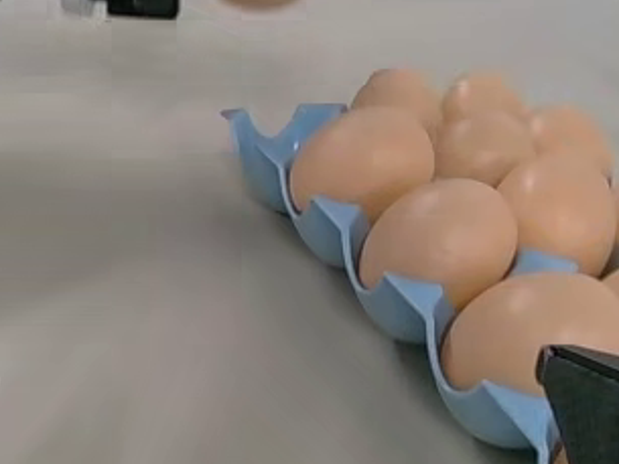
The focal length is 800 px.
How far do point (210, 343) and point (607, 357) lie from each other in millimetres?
162

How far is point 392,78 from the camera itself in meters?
0.351

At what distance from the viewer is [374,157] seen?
0.274 m

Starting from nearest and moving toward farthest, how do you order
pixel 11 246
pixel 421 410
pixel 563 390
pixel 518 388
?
pixel 563 390
pixel 518 388
pixel 421 410
pixel 11 246

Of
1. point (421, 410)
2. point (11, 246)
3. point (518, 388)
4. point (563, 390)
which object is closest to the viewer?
point (563, 390)

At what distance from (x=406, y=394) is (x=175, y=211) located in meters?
0.123

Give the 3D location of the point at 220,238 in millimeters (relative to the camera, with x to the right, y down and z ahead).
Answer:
(-33, 2, 302)

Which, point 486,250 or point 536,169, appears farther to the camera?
point 536,169

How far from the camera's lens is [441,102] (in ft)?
1.172

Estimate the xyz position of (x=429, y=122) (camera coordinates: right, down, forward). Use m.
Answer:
(0.048, -0.044, 0.338)

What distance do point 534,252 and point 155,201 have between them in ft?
0.481

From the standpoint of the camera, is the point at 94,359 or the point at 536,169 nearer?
the point at 94,359

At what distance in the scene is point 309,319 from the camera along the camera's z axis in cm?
26.7

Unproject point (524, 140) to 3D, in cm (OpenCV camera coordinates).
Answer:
(7.8, -3.3, 30.6)

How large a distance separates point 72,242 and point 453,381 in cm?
14.4

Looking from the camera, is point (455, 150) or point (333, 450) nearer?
point (333, 450)

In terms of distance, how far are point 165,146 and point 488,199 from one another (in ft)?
0.551

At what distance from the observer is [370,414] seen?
231 millimetres

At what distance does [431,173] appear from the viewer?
28.6cm

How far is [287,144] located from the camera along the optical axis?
0.336 meters

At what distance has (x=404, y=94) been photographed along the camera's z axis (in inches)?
13.55

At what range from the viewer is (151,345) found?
0.782ft
